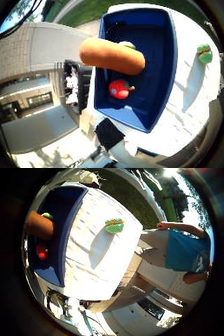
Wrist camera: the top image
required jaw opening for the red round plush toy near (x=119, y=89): 0.079 metres.
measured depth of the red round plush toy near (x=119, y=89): 0.224 metres.
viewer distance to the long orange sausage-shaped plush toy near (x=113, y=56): 0.149 metres.
